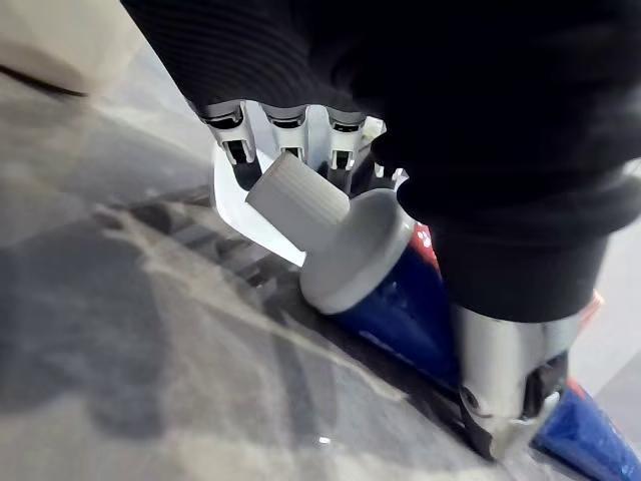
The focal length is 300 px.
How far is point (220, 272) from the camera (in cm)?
9.9
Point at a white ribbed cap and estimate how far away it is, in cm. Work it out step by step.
Position in the image: (298, 202)
Opposite edges: (279, 229), (320, 176)
Size in pixels = √((320 - 279)² + (229 - 176)²) = 67 px
Real size ≈ 2.8 cm
Depth = focal length · real size / size in pixels = 300 · 2.8 / 67 = 12.5 cm
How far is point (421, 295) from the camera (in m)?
0.094
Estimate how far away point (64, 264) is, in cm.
4.3
